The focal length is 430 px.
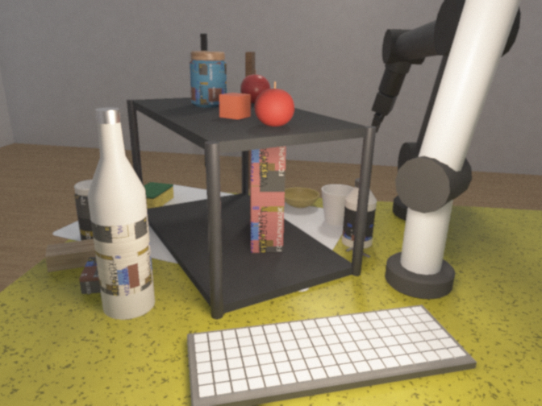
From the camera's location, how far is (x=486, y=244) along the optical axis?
904 millimetres

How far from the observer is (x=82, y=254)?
0.779m

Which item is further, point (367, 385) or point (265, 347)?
point (265, 347)

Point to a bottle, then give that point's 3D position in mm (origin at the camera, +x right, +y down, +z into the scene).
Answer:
(119, 225), at (-205, 31, 592)

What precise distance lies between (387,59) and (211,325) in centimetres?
102.2

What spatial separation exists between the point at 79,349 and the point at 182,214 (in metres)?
0.442

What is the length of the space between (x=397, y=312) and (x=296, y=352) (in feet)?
0.590

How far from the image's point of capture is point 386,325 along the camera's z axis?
0.612m

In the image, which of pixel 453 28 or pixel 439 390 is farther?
pixel 453 28

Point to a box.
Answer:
(267, 199)

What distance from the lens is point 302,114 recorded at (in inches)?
30.97

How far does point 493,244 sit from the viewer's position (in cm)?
90.5

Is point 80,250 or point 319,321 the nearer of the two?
point 319,321

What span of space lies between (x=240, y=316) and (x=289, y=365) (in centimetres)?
13.8

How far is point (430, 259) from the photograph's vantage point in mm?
702

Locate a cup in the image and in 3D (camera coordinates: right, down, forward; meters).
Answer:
(335, 203), at (0.142, 0.001, 0.956)

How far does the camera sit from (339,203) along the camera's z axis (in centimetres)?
95.3

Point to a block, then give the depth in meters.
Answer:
[235, 105], 0.722 meters

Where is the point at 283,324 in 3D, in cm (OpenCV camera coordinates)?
(1.8, 17.1, 61.0)

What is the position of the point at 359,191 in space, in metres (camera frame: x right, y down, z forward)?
(0.147, -0.020, 0.721)

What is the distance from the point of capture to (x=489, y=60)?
57.6cm
